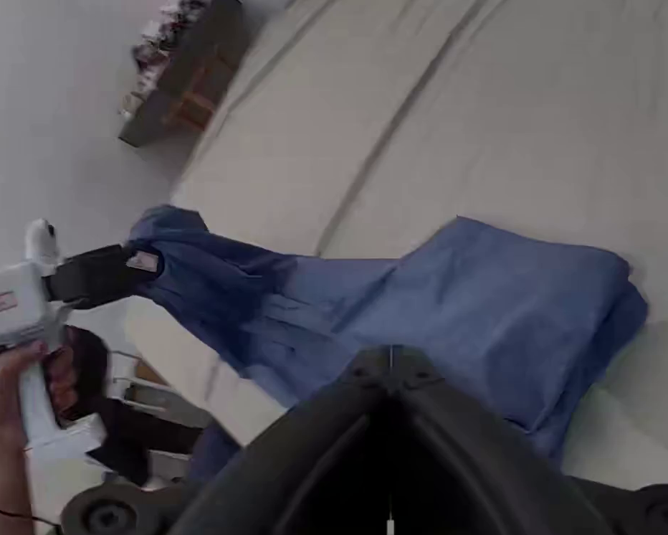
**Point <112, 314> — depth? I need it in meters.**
About 2.22 m.

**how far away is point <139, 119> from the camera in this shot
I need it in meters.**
About 1.81 m.

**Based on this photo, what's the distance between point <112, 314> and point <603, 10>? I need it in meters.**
About 2.55 m.

